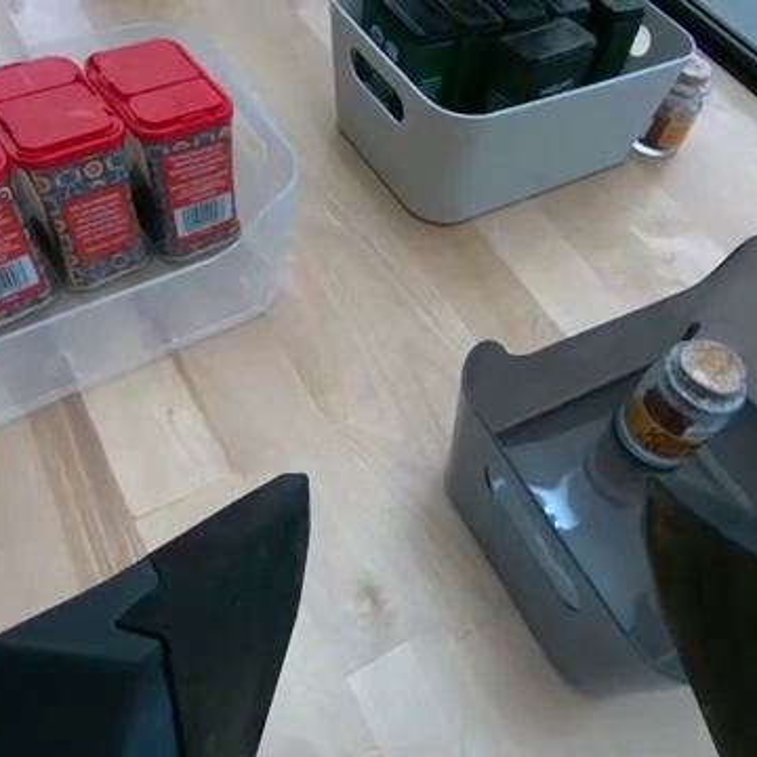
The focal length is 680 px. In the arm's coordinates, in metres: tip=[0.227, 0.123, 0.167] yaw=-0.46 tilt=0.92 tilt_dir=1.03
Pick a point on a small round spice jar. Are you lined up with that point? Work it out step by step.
Small round spice jar: pixel (686, 402)
Going straight down, the gripper lands at: (391, 679)
Error right in the picture: about 0.122 m
Error up in the picture: about 0.106 m
Picture right, in the arm's axes = (cos(yaw), sin(yaw)) = (cos(-0.46), sin(-0.46)) = (0.896, -0.444)
Picture up, in the arm's axes = (-sin(yaw), cos(yaw)) = (0.444, 0.896)
Move = error right * picture right + error up * picture up = 0.122 * (0.896, -0.444) + 0.106 * (0.444, 0.896) = (0.156, 0.041) m
Goal = tip + move = (0.227, 0.123) + (0.156, 0.041) = (0.383, 0.164) m
Length of the move = sqrt(0.156^2 + 0.041^2) = 0.161 m
Lined up (within 0.02 m)? 0.161 >= 0.02, so no
